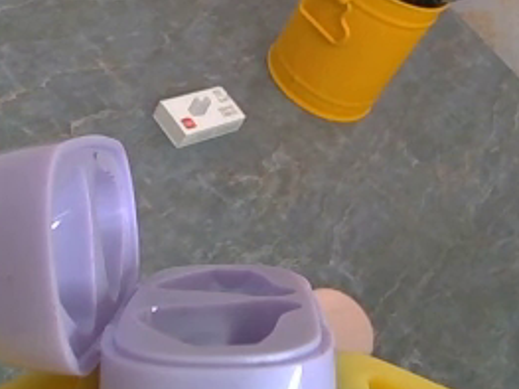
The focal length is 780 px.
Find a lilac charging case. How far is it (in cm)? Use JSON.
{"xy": [212, 354], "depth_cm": 6.2}
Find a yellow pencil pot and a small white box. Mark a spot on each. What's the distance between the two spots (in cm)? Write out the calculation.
Yellow pencil pot: at (348, 38), depth ≈ 53.3 cm
Small white box: at (204, 115), depth ≈ 51.1 cm
Difference in the image plane ≈ 11.2 cm
Depth difference = 53.3 - 51.1 = 2.2 cm
Total distance = sqrt(difference in the image plane^2 + depth difference^2) = sqrt(11.2^2 + 2.2^2) = 11.4 cm
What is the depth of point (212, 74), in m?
0.57
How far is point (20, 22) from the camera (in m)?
0.53
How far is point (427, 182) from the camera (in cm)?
57.9
